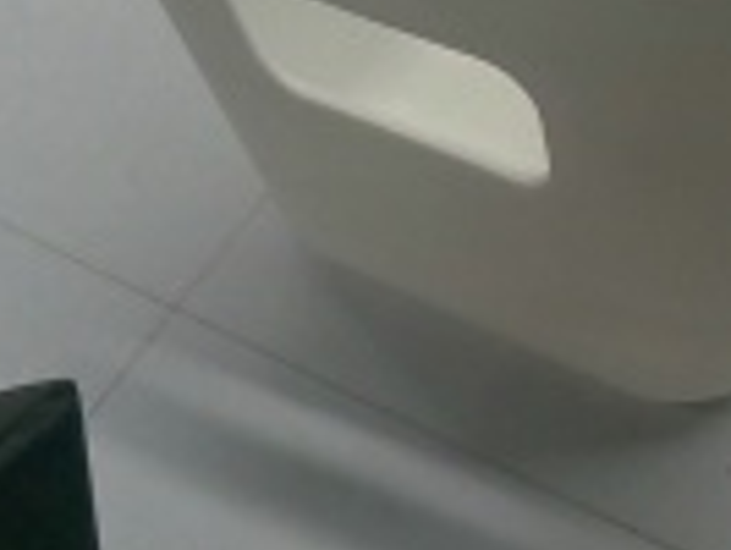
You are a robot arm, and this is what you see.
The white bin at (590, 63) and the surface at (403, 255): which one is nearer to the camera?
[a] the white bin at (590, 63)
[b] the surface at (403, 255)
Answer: [a] the white bin at (590, 63)
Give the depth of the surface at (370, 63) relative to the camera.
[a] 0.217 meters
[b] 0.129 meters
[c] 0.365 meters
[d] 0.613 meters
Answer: [a] 0.217 meters
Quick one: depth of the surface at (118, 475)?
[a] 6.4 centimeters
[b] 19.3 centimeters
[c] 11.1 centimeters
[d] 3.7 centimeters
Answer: [b] 19.3 centimeters
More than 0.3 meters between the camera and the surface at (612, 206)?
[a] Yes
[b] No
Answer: [b] No
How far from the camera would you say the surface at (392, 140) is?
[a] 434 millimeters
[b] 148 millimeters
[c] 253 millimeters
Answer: [b] 148 millimeters
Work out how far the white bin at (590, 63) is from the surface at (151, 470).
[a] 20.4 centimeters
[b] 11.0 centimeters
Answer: [b] 11.0 centimeters
